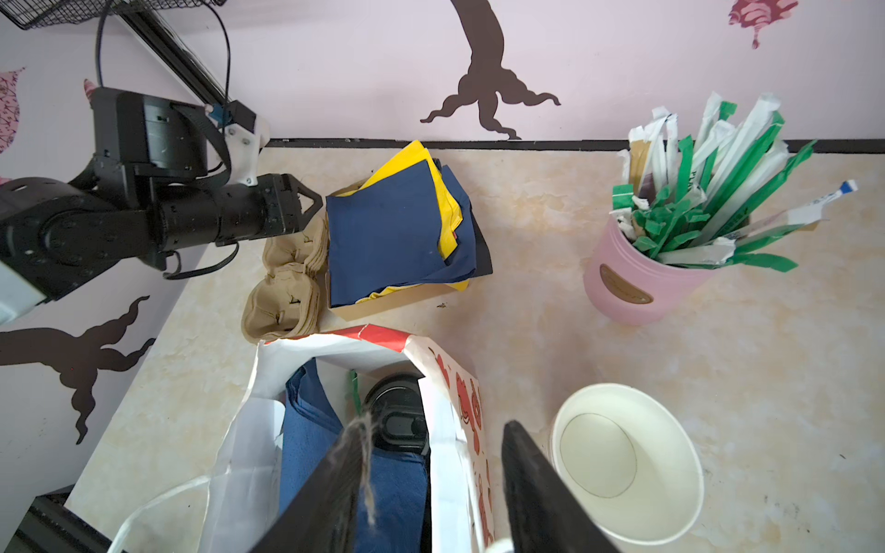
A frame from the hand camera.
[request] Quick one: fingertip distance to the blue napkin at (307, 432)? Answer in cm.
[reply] 15.2 centimetres from the fingertips.
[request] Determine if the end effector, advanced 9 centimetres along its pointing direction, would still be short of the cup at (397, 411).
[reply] Yes
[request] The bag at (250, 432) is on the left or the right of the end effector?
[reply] It's left for the bag at (250, 432).
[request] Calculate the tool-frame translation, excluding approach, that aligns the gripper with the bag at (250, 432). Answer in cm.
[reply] Aligning the claw with the bag at (250, 432) in the gripper's frame takes 11.7 centimetres to the left and 9.9 centimetres down.
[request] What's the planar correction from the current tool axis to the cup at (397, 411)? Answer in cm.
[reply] The alignment correction needed for the cup at (397, 411) in the end effector's frame is 2.7 centimetres to the left and 15.3 centimetres down.
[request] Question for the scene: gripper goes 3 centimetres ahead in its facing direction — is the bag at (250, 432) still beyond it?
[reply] Yes
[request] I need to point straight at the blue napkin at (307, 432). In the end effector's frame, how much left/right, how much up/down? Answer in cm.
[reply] Move 8.0 centimetres to the left and 10.3 centimetres down.
